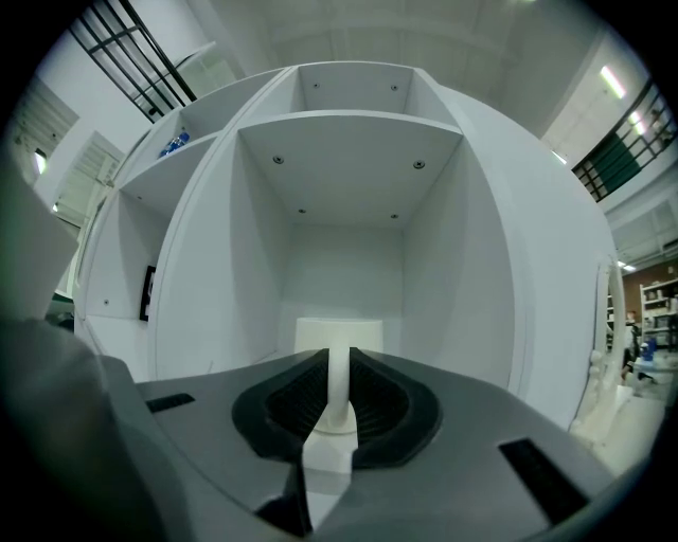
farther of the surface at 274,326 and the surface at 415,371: The surface at 274,326.
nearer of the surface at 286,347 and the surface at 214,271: The surface at 214,271.
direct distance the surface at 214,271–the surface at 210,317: 5.0 cm.
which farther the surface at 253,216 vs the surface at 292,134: The surface at 253,216.
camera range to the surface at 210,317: 14.4 cm.
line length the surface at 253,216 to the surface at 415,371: 24.6 cm.
